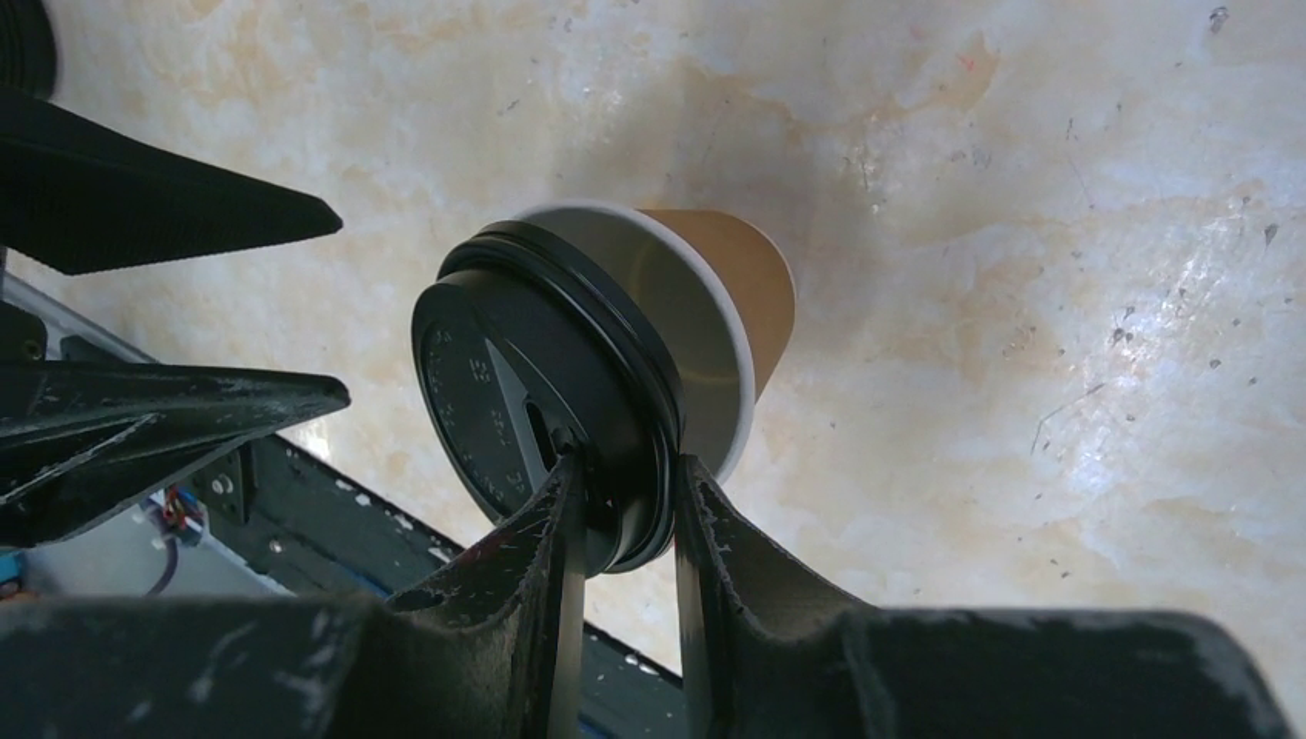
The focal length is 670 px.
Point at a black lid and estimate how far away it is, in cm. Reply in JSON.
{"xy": [545, 368], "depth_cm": 13.2}
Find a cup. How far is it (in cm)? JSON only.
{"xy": [695, 265], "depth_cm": 15.4}
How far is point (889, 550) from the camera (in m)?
0.25
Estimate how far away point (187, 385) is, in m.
0.14
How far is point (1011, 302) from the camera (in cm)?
20.7
